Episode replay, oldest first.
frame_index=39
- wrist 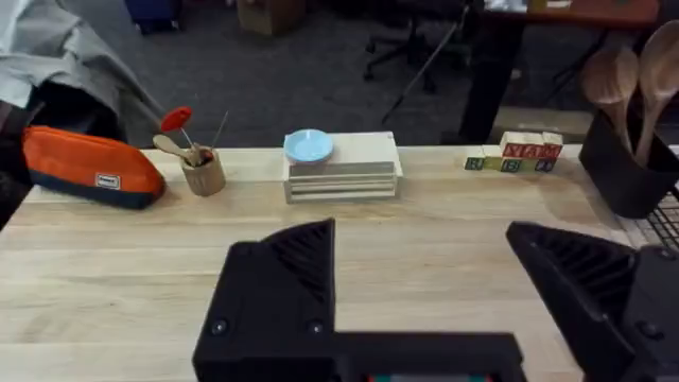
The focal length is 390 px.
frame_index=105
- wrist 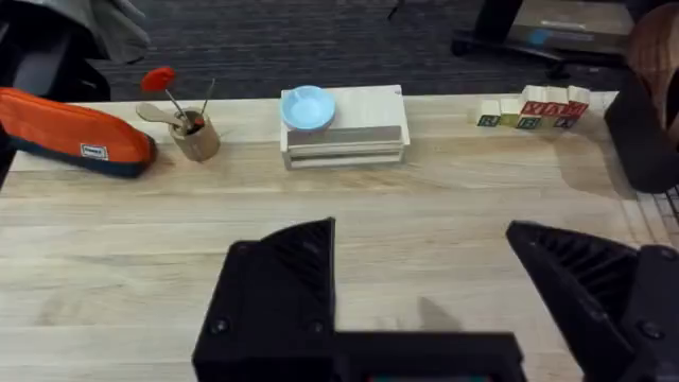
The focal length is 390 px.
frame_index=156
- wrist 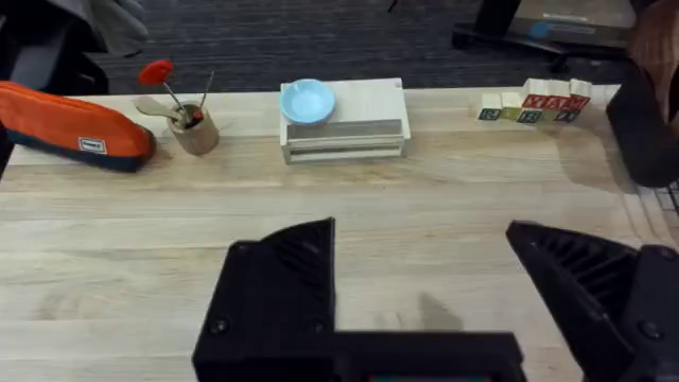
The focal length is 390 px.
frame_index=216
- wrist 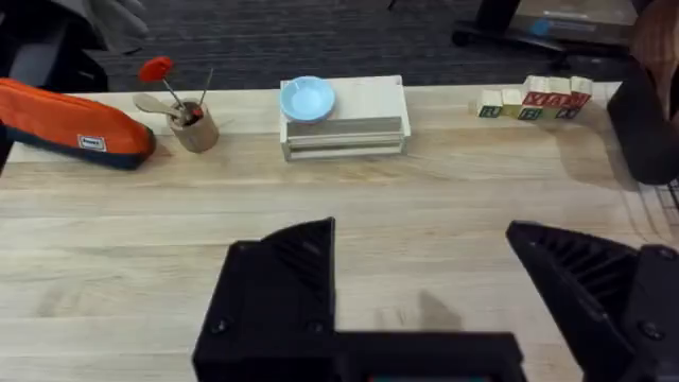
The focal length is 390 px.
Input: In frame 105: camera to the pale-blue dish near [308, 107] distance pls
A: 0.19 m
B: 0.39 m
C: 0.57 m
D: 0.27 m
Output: C
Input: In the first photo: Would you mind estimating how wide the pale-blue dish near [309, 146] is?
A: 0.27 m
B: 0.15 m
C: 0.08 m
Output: C
